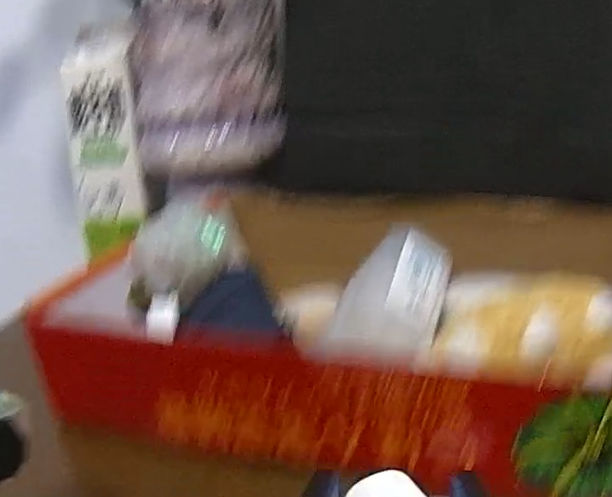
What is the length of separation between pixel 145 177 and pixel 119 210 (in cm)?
4.1

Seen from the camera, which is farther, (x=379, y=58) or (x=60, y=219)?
(x=60, y=219)

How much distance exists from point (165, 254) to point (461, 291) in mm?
177

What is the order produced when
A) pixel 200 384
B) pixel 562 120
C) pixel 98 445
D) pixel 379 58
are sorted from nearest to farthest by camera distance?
pixel 200 384
pixel 98 445
pixel 562 120
pixel 379 58

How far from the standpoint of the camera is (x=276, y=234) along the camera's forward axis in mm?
507

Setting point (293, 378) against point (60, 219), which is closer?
point (293, 378)

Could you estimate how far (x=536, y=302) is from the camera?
0.268m

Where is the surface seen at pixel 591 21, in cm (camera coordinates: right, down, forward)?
(18.4, -15.8, 37.5)

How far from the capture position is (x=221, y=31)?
480mm

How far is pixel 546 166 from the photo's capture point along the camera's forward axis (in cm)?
42.1

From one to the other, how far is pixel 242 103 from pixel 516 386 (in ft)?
1.157

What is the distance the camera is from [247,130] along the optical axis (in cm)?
51.0

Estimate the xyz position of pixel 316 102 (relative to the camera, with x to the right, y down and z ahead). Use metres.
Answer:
(0.006, -0.111, 0.477)

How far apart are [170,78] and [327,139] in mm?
138

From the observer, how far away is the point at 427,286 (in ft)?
1.038

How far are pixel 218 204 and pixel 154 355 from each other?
0.779ft

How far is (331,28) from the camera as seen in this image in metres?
0.457

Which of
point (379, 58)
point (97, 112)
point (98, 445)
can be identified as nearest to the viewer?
point (98, 445)

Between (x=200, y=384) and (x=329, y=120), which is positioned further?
(x=329, y=120)

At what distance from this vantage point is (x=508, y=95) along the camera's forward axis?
16.59 inches

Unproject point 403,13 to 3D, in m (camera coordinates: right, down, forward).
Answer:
(0.066, -0.173, 0.436)

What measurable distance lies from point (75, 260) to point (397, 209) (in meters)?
0.475

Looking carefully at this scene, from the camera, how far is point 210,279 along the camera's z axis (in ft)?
1.296
